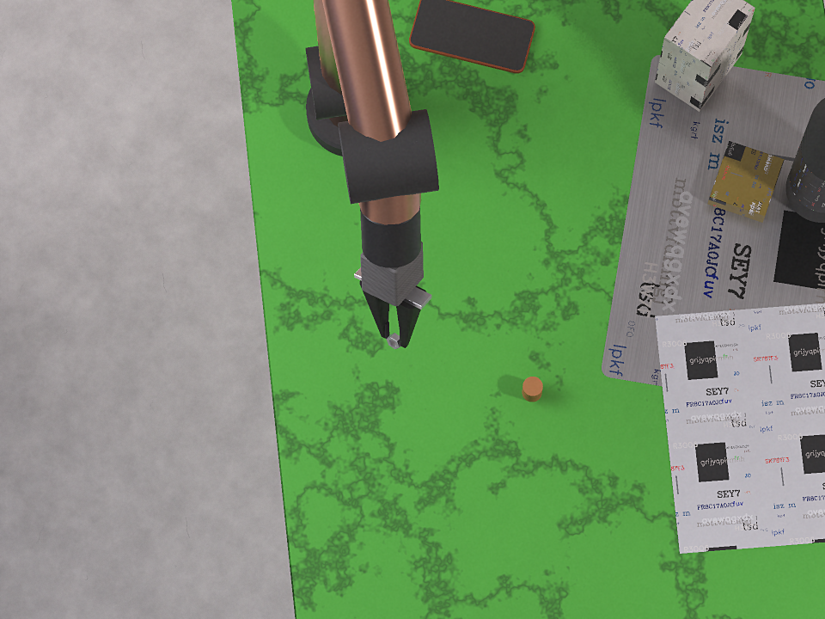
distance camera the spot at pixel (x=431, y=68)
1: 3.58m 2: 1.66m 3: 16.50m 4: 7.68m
1: 3.58m
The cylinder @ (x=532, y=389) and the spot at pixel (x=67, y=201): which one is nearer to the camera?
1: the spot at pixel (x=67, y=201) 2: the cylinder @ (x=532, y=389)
2: the cylinder @ (x=532, y=389)
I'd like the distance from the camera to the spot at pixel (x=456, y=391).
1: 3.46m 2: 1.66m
1: 3.46m
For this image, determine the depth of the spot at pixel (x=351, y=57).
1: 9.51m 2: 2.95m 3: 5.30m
2: 2.95m
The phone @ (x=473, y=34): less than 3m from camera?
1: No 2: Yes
1: No
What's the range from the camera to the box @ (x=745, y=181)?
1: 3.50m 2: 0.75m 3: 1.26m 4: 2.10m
1: 3.50m
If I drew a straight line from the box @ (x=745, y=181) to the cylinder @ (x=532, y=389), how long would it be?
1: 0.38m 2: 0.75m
1: 0.38m
